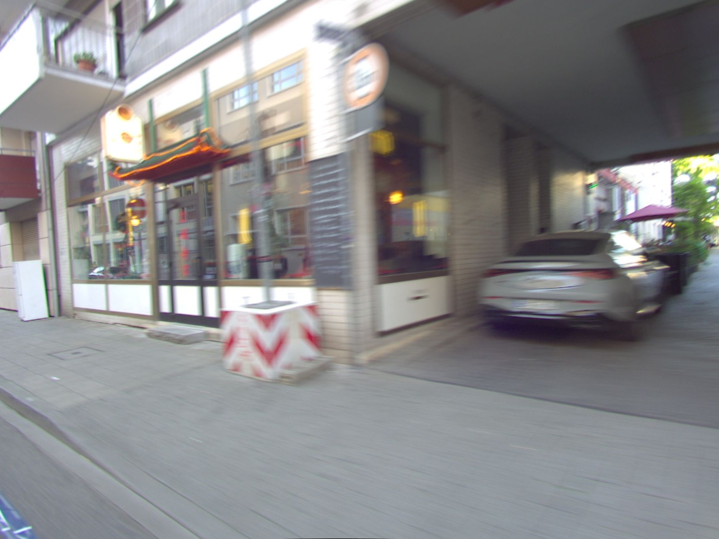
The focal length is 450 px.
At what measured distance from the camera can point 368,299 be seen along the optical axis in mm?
5250

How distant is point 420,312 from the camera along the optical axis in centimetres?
621

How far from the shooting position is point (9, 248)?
1340cm

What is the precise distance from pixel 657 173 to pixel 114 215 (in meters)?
38.1

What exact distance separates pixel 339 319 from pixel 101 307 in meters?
6.99

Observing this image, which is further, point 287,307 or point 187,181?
point 187,181

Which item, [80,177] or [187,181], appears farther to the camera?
[80,177]

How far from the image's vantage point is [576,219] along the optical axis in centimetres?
1341

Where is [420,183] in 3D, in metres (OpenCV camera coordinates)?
(0.96, -1.33, 7.17)

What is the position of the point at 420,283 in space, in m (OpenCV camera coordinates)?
(0.84, 0.19, 6.25)

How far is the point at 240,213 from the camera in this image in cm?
704

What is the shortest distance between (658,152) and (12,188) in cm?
1809

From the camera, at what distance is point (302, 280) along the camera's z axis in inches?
227

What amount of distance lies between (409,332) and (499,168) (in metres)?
4.33

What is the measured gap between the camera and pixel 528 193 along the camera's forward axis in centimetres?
1035

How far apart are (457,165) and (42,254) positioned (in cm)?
1089

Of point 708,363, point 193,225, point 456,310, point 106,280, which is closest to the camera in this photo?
point 708,363

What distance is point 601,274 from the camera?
17.3 feet

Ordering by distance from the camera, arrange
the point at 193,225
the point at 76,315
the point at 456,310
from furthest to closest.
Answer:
the point at 76,315 > the point at 193,225 > the point at 456,310

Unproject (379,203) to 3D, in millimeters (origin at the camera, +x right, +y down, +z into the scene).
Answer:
(246, -793, 5526)

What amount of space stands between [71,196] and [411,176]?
8.89 m

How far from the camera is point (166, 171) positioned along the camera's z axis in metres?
7.38

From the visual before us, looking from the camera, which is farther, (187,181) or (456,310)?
(187,181)
